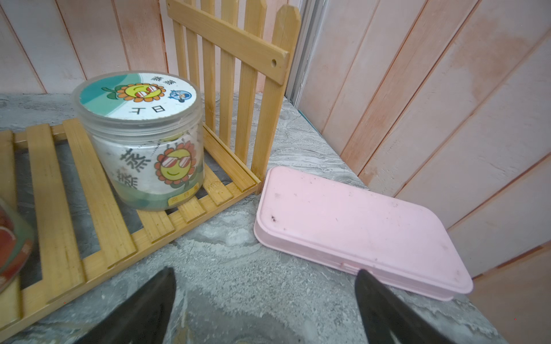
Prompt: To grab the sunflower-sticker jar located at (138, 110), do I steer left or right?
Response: left

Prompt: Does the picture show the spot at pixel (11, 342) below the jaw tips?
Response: yes

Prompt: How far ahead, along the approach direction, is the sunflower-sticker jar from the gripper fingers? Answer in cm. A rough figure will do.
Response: 7

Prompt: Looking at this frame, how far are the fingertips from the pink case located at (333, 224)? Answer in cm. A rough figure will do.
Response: 12

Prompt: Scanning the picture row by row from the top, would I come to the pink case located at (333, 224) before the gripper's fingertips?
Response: yes

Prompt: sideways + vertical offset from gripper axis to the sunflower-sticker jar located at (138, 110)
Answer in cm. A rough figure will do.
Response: left by 9; up by 6

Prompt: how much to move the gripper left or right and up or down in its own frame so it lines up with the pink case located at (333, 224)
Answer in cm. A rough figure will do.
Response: right by 7; down by 4

